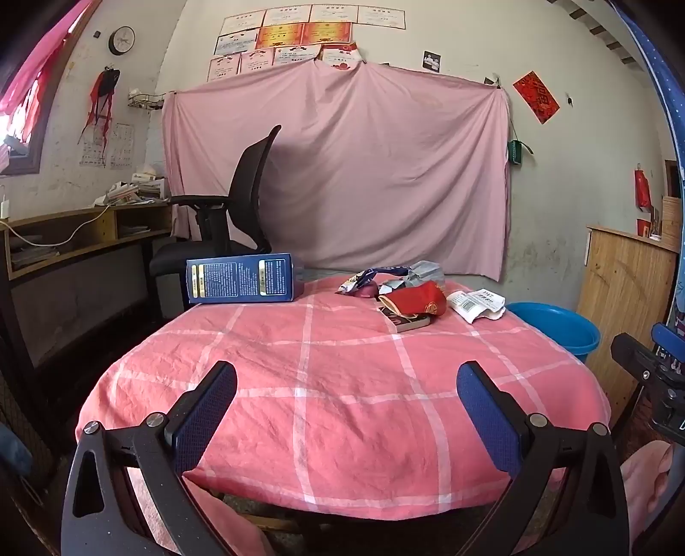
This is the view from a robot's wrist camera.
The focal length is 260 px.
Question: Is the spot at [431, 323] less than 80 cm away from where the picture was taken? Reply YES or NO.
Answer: YES

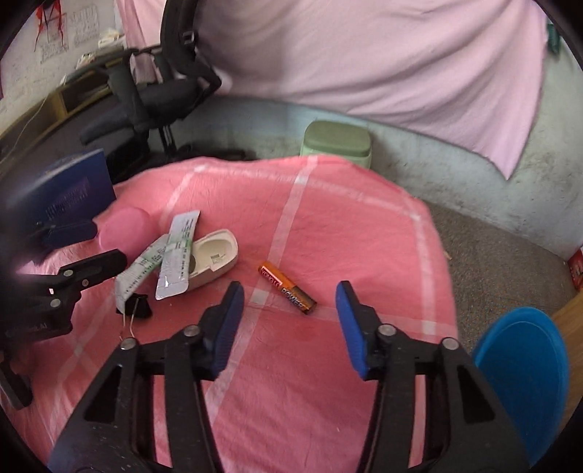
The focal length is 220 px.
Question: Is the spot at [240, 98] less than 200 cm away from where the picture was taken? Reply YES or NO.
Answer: YES

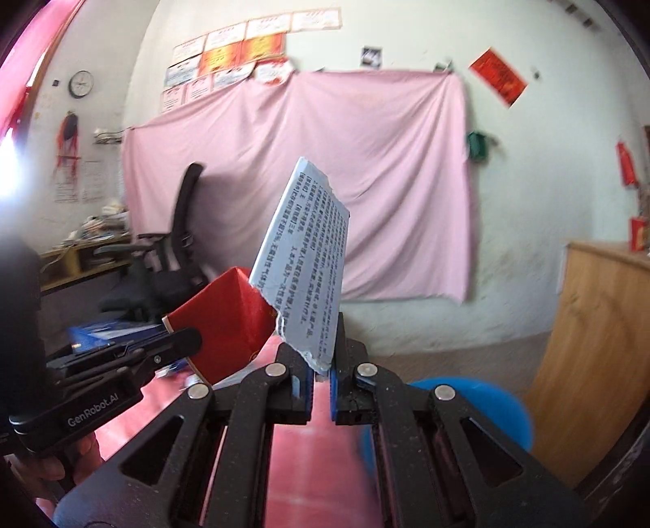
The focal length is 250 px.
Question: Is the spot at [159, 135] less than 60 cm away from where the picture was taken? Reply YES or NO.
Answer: NO

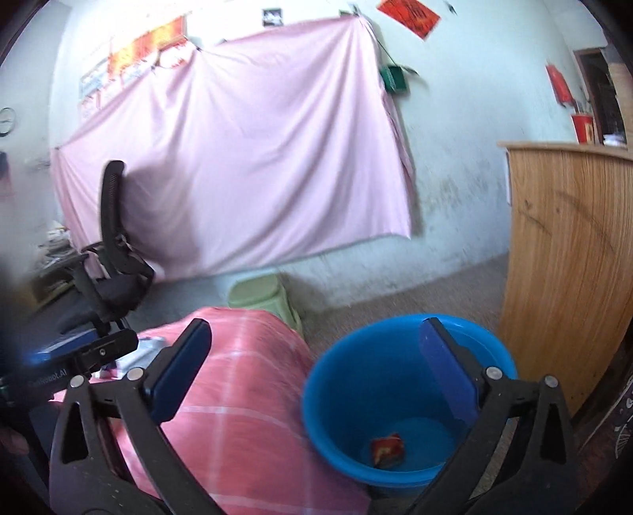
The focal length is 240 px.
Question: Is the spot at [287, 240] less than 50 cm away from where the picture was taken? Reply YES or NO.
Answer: NO

